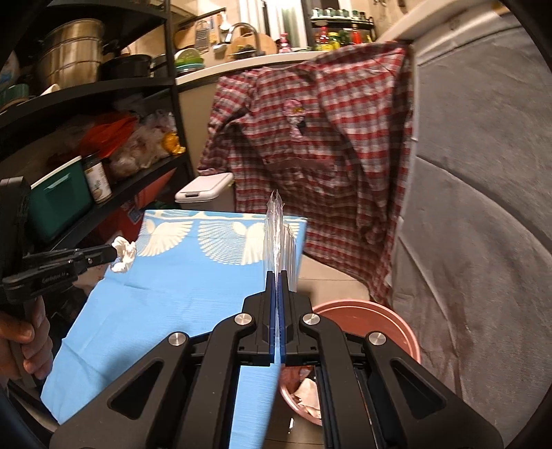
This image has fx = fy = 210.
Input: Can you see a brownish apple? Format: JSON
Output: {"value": false}
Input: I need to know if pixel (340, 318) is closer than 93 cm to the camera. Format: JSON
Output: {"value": true}
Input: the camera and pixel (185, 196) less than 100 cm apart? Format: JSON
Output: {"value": true}
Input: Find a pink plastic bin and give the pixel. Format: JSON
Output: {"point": [397, 325]}
